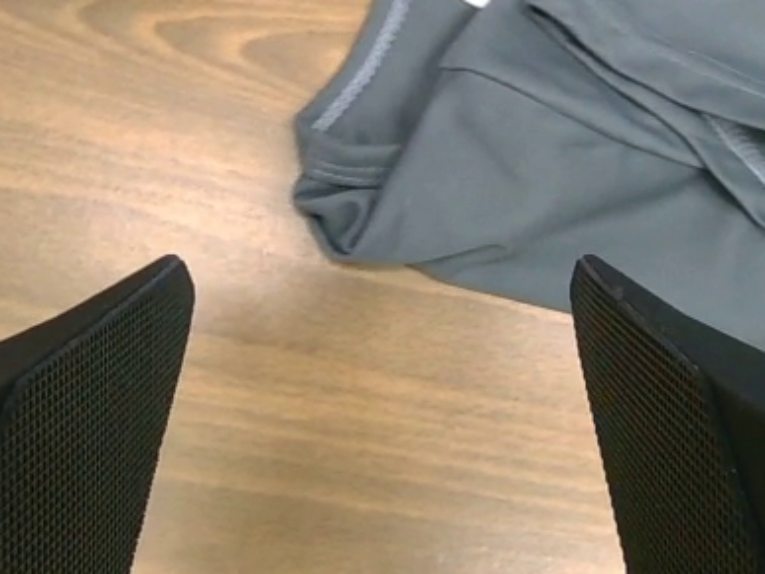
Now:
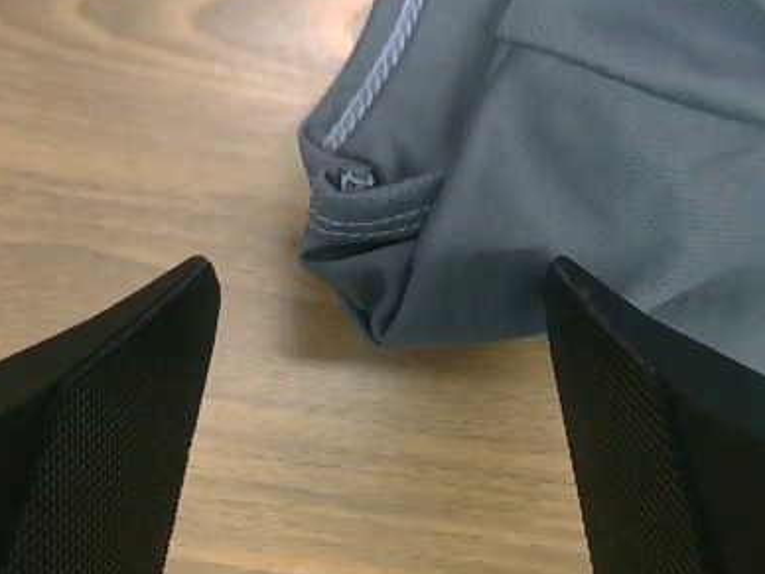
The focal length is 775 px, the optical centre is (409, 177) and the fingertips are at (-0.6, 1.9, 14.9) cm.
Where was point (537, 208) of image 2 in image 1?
[462, 167]
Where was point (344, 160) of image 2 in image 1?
[327, 137]
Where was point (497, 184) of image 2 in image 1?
[438, 150]
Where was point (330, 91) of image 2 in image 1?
[317, 97]
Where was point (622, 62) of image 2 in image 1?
[522, 83]
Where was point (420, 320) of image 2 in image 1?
[379, 240]
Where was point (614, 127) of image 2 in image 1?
[515, 120]
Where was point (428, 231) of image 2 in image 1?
[389, 180]
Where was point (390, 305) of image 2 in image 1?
[358, 228]
